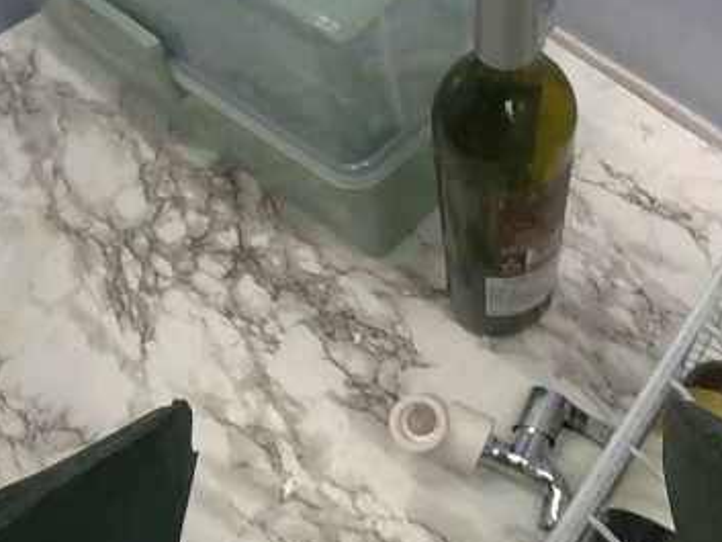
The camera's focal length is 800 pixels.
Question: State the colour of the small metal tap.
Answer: The tap is shiny silver.

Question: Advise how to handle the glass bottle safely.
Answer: Grip it gently but firmly around the body and keep it upright, since glass can break.

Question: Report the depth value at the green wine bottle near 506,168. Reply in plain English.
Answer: Its depth is about 39.4 centimetres.

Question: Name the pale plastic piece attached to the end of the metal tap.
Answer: A white pipe fitting

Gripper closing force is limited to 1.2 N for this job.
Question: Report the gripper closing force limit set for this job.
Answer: 1.2 N

